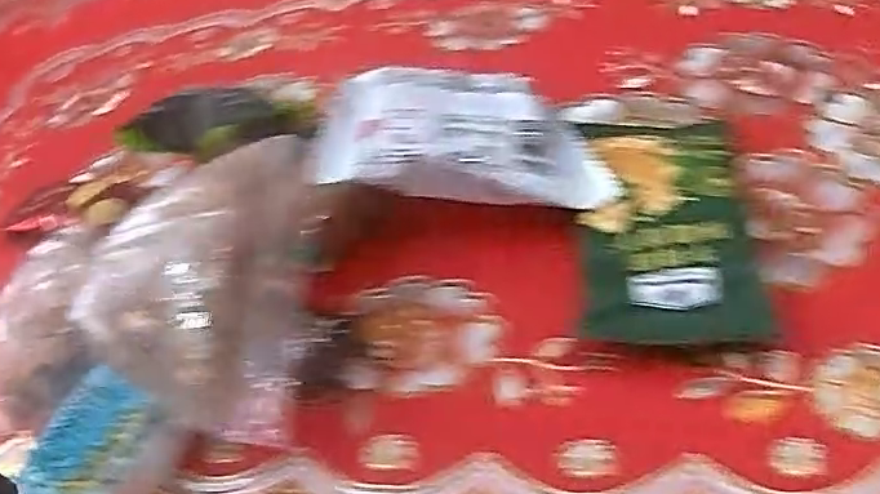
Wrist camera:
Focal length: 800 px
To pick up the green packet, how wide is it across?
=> Just about 4.7 centimetres.
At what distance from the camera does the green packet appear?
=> I'd say 19.7 centimetres.
